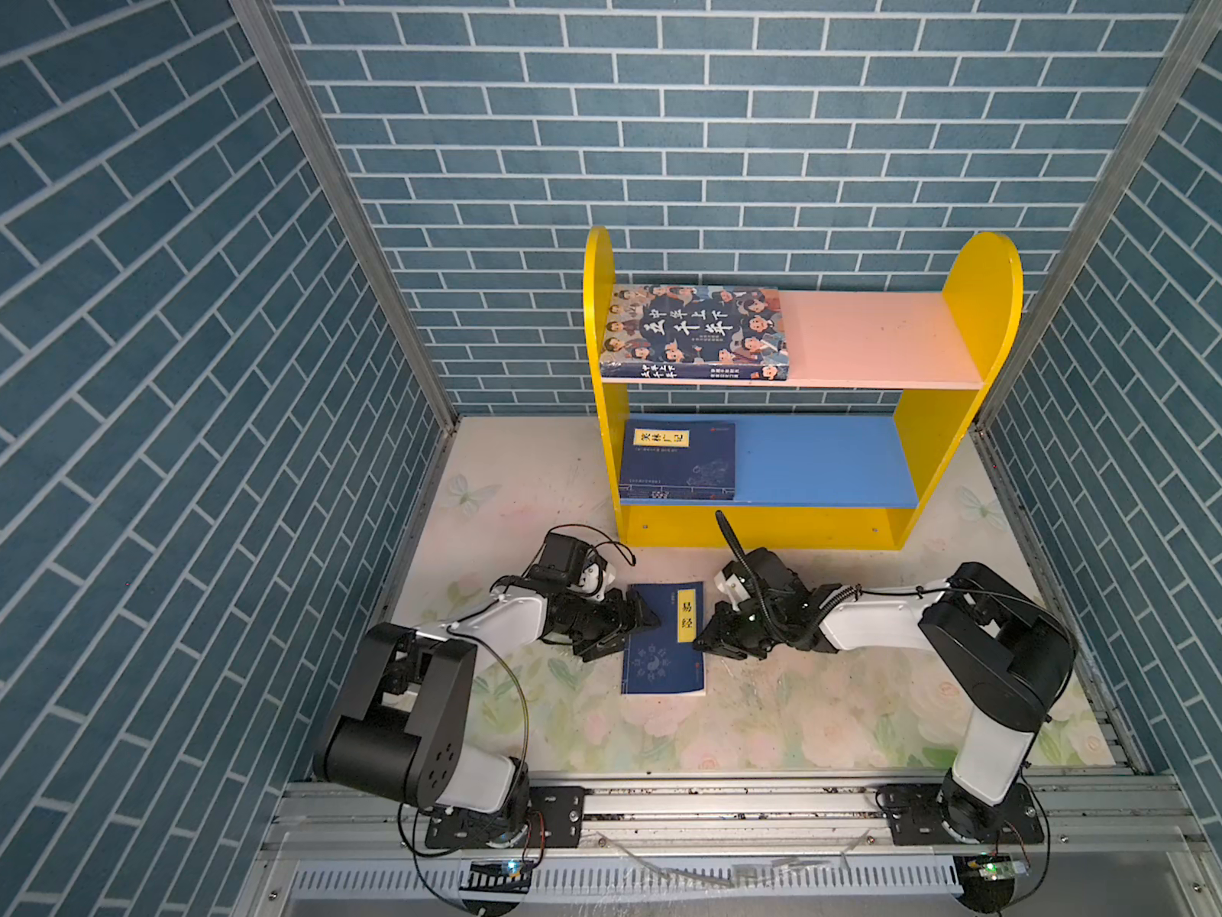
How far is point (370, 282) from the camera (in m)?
1.00
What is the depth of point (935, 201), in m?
0.92
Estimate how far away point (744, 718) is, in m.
0.84
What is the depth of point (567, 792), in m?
0.77
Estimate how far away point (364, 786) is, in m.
0.44
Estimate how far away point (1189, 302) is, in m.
0.76
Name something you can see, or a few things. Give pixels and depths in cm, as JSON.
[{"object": "colourful cartoon history book", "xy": [653, 332], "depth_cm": 73.6}, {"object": "aluminium base rail", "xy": [731, 846], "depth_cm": 73.5}]
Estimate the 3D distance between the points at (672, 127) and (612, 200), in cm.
14.8
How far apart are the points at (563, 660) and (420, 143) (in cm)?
83.1
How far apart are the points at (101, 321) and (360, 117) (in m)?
0.49
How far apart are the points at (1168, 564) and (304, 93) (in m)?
1.38
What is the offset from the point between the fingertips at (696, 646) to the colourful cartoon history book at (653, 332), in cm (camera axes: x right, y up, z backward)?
-5.6, 46.3, 15.9
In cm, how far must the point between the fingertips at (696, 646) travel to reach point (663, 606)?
9.6
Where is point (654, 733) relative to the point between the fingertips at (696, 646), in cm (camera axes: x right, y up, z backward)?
-6.1, -10.4, 7.0
